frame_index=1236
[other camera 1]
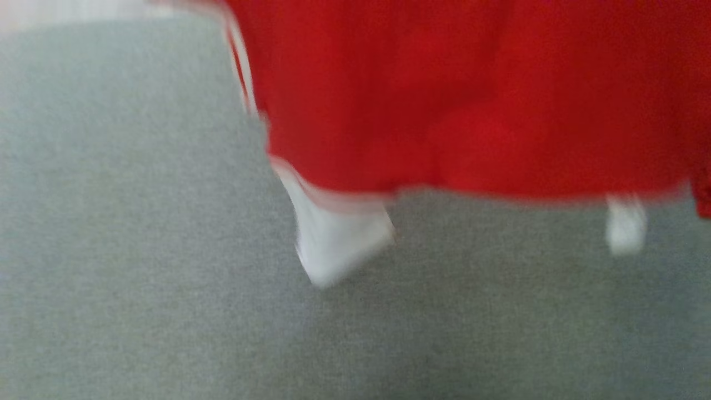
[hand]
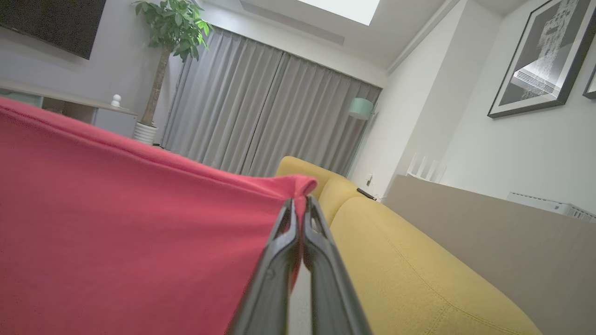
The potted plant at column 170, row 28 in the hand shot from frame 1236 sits 2.54 meters from the camera.
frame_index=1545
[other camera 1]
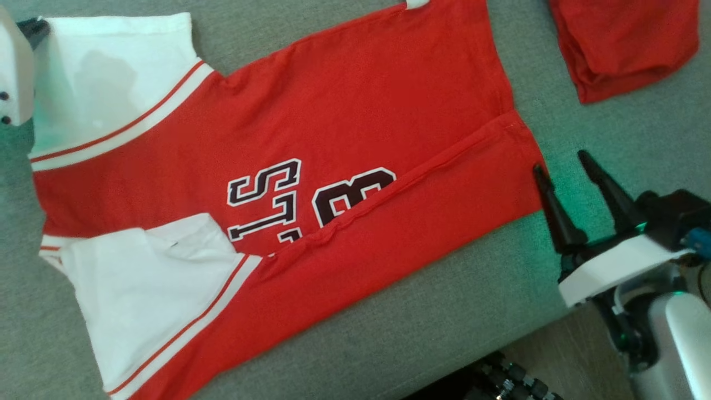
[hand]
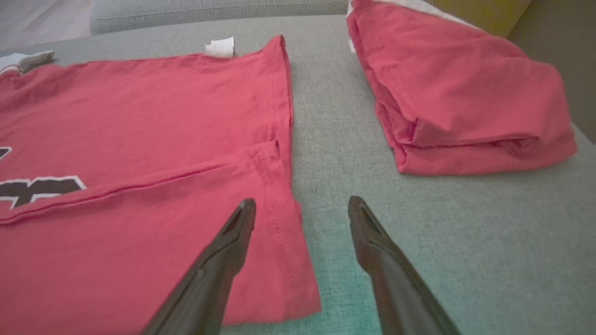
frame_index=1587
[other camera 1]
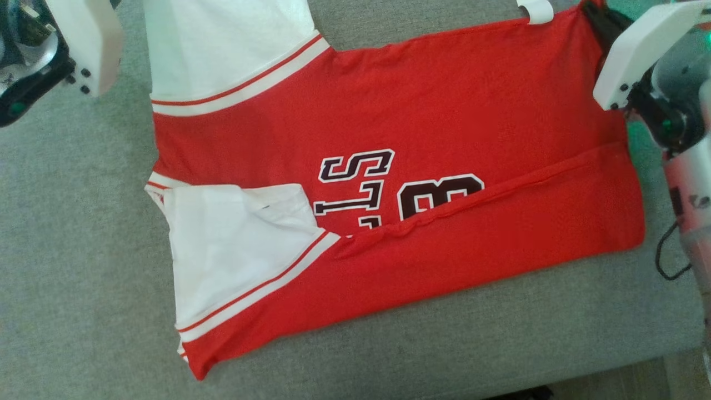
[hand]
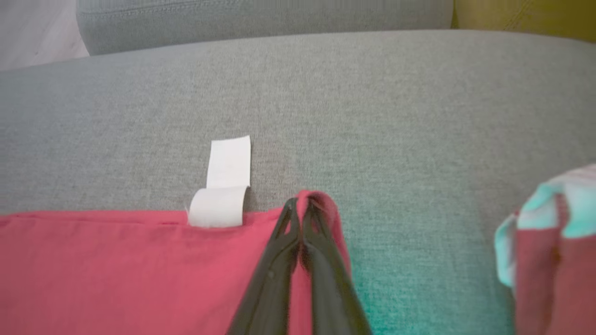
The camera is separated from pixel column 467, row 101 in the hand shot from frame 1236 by 1.50 meters.
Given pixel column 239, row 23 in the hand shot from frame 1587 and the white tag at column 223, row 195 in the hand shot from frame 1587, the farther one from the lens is pixel column 239, row 23 in the hand shot from frame 1587.
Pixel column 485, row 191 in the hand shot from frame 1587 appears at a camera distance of 0.12 meters.
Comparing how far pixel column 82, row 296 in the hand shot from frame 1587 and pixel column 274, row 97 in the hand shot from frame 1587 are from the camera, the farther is pixel column 274, row 97 in the hand shot from frame 1587.
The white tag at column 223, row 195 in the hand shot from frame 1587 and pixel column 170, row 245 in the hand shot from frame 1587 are 0.04 meters apart.
